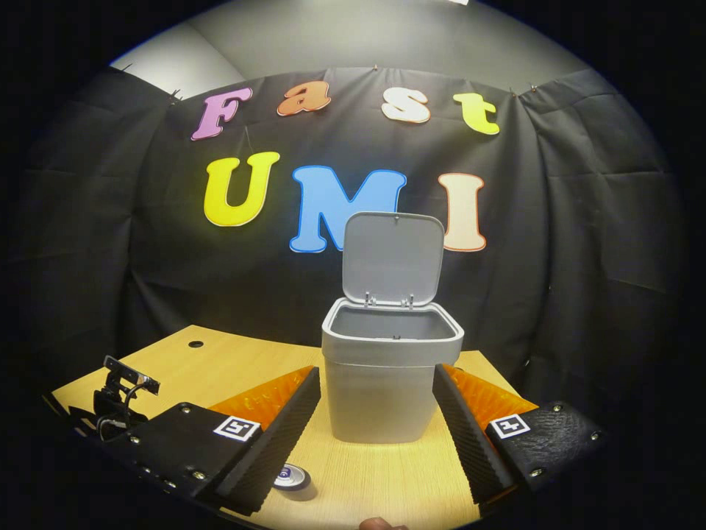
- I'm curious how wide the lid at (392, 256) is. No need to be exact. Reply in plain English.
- I'd put it at 197 mm.
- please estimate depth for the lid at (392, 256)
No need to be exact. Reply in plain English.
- The depth is 454 mm.
